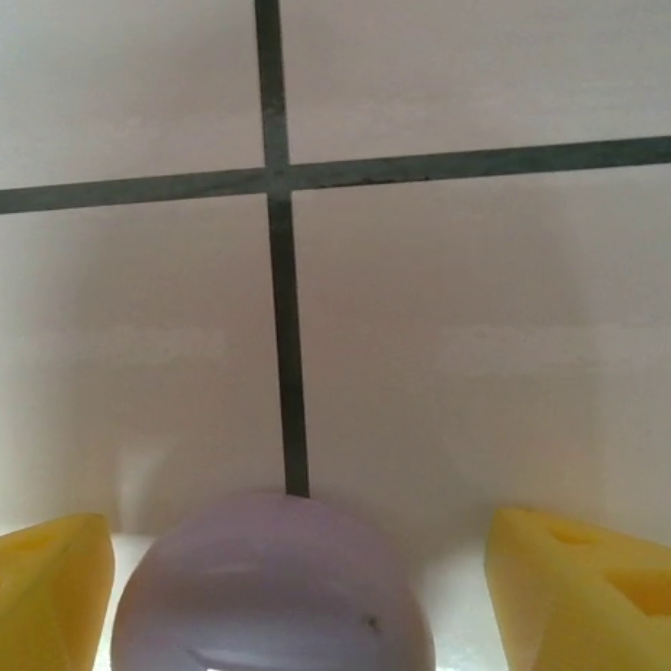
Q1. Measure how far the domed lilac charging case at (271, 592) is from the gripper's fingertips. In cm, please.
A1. The gap is 1.4 cm.

